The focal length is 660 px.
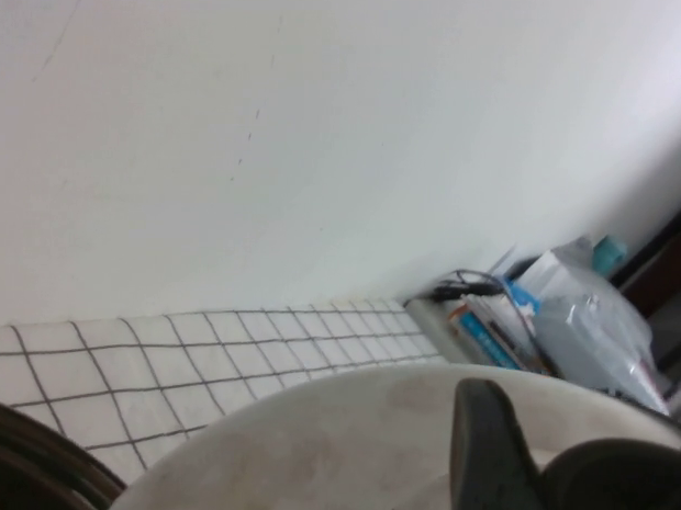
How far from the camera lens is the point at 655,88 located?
3.192 ft

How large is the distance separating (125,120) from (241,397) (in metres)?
0.265

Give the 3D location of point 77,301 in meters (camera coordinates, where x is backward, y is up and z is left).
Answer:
(-0.497, -0.035, 0.196)

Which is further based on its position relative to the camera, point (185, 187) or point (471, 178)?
point (471, 178)

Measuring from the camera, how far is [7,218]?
1.344 ft

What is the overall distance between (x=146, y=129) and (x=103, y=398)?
191mm

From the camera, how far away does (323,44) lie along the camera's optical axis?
462 millimetres

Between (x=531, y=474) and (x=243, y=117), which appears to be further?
(x=243, y=117)

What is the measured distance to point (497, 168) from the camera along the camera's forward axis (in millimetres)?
813

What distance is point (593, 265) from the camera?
61.66 inches

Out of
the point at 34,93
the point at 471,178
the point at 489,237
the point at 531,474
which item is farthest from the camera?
the point at 489,237

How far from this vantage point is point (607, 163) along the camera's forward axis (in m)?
1.099

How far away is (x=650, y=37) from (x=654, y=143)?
405 mm

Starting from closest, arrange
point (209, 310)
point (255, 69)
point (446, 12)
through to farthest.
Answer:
point (255, 69)
point (446, 12)
point (209, 310)

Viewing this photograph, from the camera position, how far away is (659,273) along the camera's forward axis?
1.905 metres

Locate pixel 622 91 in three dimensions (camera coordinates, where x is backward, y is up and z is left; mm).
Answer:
(-896, 218, -375)

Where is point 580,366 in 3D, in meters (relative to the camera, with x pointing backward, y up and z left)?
(-0.955, -0.161, -0.343)

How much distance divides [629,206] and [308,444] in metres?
1.428

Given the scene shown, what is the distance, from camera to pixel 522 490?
0.078 m

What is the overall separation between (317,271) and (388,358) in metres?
0.166

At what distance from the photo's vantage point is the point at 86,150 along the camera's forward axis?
1.330 feet

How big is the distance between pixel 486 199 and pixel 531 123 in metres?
0.122
